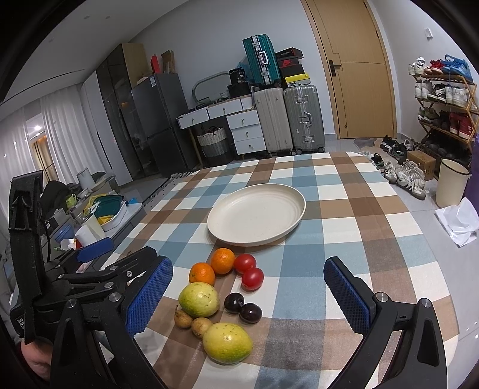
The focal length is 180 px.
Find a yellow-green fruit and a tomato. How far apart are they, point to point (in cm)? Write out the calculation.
Yellow-green fruit: pixel (227, 343), depth ≈ 13.9 cm
Tomato: pixel (251, 280), depth ≈ 22.6 cm
Difference in the image plane ≈ 4.3 cm
Depth difference = 22.6 - 13.9 = 8.7 cm
Total distance = √(difference in the image plane² + depth difference²) = √(4.3² + 8.7²) = 9.7 cm
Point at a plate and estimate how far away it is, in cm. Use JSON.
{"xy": [255, 215], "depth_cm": 38.2}
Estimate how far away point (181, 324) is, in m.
0.19
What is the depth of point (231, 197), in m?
0.43
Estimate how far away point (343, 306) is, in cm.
7.7
